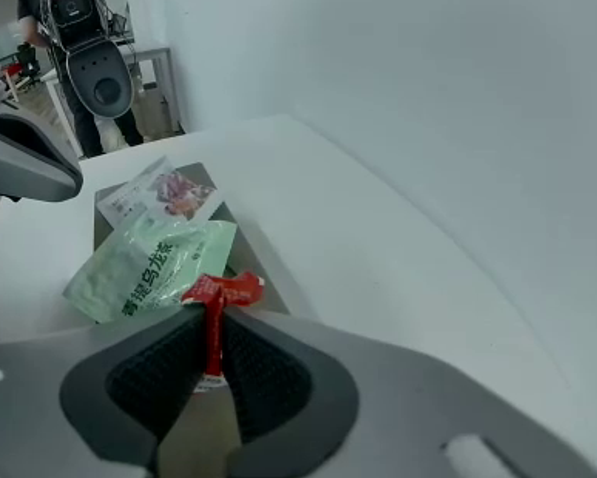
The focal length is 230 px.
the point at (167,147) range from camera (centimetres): 33.6
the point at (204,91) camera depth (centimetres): 90.5
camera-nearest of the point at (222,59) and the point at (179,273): point at (179,273)
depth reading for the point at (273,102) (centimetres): 52.3
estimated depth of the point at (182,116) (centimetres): 154.8
